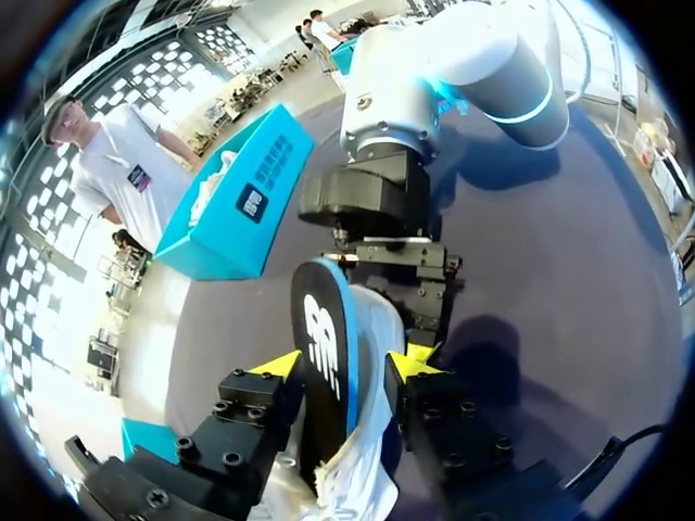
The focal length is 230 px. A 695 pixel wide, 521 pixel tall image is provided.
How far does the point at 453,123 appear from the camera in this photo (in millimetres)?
313

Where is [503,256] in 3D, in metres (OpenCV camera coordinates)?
(0.160, -0.009, 0.194)

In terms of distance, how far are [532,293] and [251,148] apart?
45.6 centimetres

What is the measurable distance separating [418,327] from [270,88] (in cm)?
889.5

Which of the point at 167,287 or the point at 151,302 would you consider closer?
the point at 167,287

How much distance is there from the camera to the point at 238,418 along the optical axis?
61mm

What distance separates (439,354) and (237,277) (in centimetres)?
35.2

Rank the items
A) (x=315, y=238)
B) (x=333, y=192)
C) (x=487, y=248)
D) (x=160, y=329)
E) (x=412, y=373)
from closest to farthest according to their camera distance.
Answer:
(x=412, y=373), (x=333, y=192), (x=487, y=248), (x=315, y=238), (x=160, y=329)

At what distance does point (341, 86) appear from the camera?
990mm

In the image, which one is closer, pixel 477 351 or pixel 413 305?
pixel 477 351

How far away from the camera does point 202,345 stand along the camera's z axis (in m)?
0.379

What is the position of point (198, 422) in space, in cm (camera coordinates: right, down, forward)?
(-28.4, 30.2, 29.5)

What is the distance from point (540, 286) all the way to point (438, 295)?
0.395 ft

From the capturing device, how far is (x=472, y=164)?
258mm

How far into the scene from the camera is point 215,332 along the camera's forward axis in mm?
372

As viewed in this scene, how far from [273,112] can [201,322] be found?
0.473 m

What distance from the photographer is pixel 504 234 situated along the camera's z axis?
201 millimetres

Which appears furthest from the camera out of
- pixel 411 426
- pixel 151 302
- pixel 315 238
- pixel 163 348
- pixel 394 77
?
pixel 151 302

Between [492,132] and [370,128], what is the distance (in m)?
0.253

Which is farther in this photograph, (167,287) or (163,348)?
(167,287)

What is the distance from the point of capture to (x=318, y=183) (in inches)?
5.13

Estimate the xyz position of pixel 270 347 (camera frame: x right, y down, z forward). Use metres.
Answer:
(-0.103, 0.112, 0.290)

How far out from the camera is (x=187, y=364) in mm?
385
